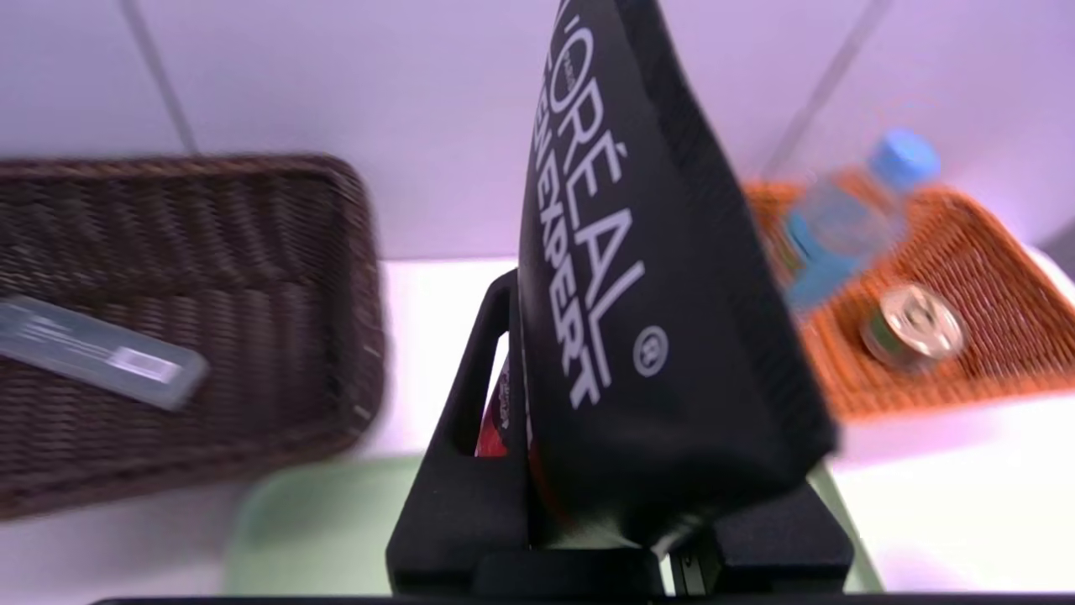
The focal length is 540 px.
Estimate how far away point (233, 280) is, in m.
0.379
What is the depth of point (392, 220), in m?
0.397
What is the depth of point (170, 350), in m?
0.352
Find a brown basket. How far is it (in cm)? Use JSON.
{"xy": [277, 277], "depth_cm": 38.7}
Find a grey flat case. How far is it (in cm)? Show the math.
Location: (93, 352)
Opposite edges: (88, 383), (108, 323)
Apparent size = √((108 - 88)² + (383 - 323)²) = 63 px
Actual size ≈ 3.9 cm
Distance = focal length · actual size / apparent size = 540 · 3.9 / 63 = 33.4 cm
